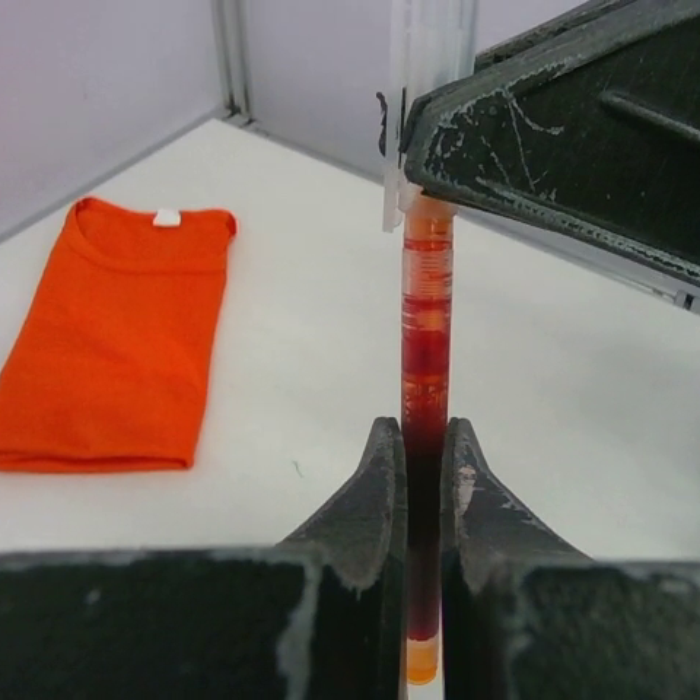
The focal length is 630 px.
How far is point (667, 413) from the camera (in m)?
0.567
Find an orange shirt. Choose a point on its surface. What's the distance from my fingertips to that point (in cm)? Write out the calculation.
Where the fingertips would meet: at (428, 430), depth ≈ 14.9 cm
Orange shirt: at (102, 379), depth ≈ 49.9 cm
Forward = object depth − fingertip depth = 49.9 − 14.9 = 35.0 cm
Right of the fingertips ≈ -26.4 cm
Down from the fingertips ≈ 0.4 cm
Straight-line distance = √(forward² + right² + down²) = √(35.0² + (-26.4)² + 0.4²) = 43.8 cm
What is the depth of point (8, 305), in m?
0.559
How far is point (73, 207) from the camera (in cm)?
60.6
